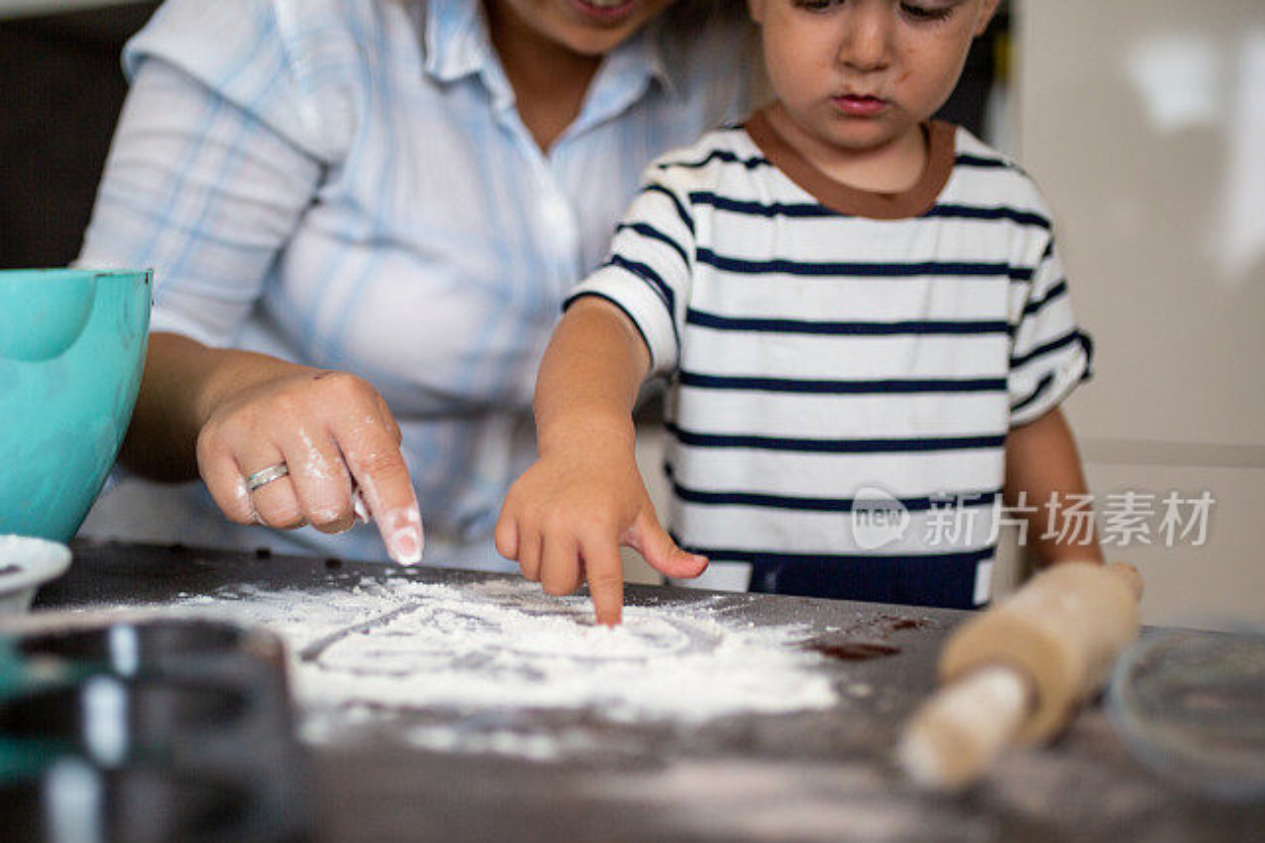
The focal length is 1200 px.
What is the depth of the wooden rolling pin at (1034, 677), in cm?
38.8
